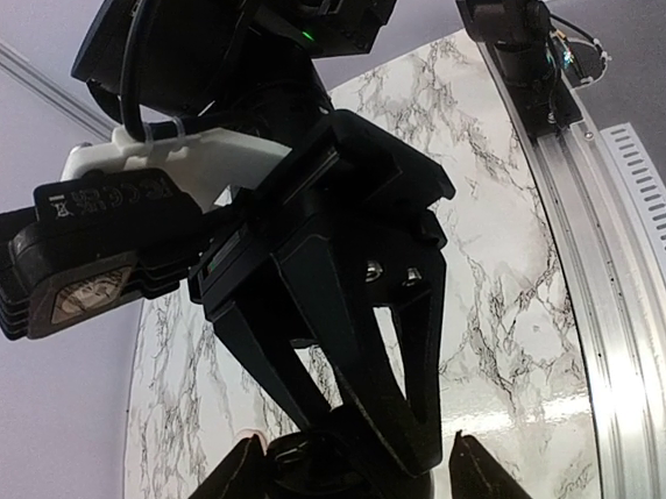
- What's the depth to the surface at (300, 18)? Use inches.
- That's 6.4 inches.
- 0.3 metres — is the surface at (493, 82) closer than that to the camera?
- no
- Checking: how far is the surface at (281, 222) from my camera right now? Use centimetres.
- It's about 11.7 centimetres away.
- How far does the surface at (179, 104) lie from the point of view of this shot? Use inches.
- That's 5.8 inches.
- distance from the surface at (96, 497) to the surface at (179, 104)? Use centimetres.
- That's roughly 71.7 centimetres.
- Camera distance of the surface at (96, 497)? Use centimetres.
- Depth: 51.7 centimetres.
